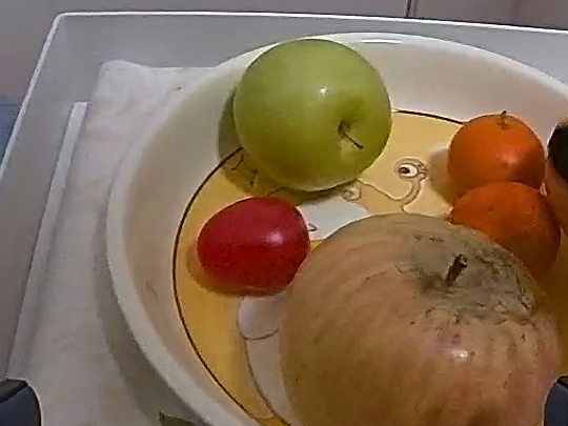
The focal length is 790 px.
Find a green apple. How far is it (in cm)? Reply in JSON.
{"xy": [312, 112], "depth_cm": 25.6}
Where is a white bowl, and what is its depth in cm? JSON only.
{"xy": [145, 256], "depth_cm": 24.0}
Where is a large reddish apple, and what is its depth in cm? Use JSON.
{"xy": [418, 345], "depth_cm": 17.0}
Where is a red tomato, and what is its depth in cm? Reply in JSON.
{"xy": [254, 245], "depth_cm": 23.9}
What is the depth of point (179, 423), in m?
0.220
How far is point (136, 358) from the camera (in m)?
0.230
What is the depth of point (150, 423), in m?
0.219
